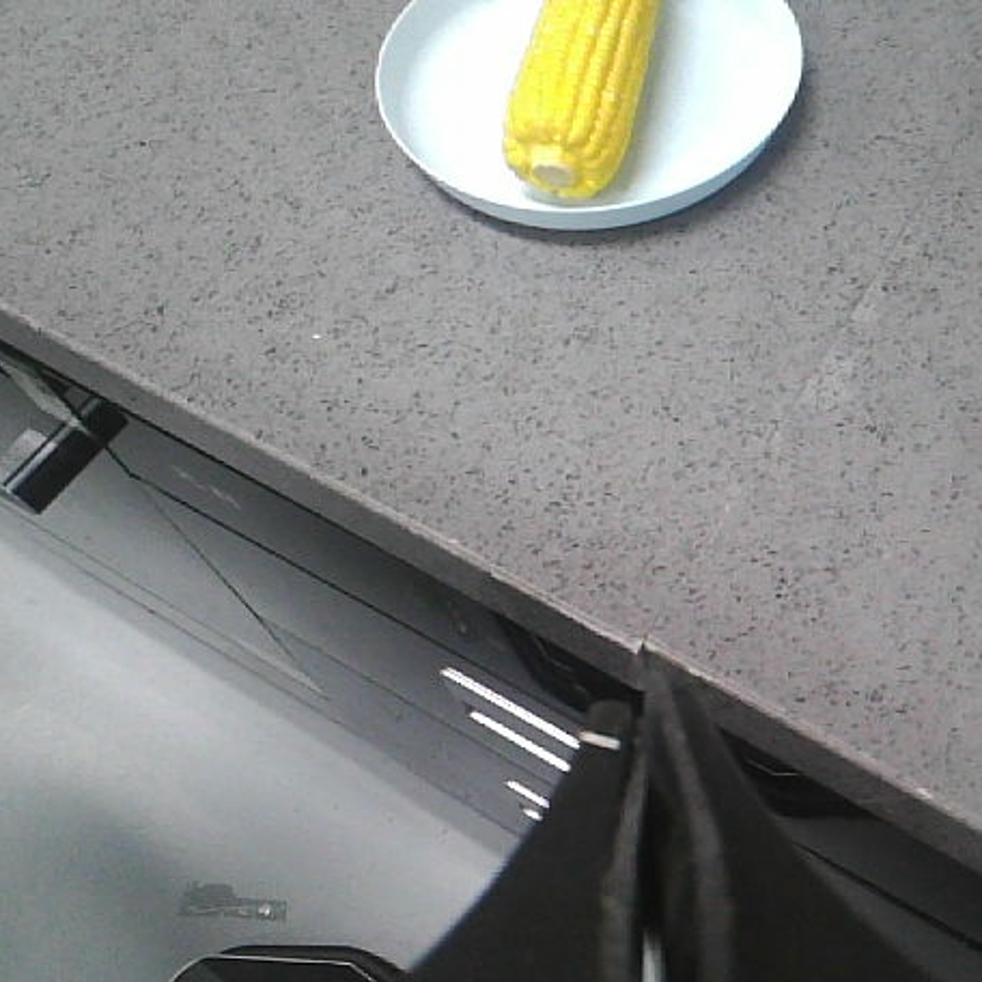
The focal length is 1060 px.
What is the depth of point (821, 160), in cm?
45.4
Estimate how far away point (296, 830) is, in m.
1.17
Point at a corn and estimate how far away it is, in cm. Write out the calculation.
Pixel: (578, 91)
Endpoints: (517, 75), (638, 105)
Apparent size = sqrt((638 - 517)**2 + (105 - 75)**2) = 125 px
Physical size ~ 5.0 cm
Depth = focal length * physical size / apparent size = 1060 * 5.0 / 125 = 42.4 cm
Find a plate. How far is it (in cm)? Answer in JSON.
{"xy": [726, 54], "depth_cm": 48.2}
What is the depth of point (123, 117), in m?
0.49
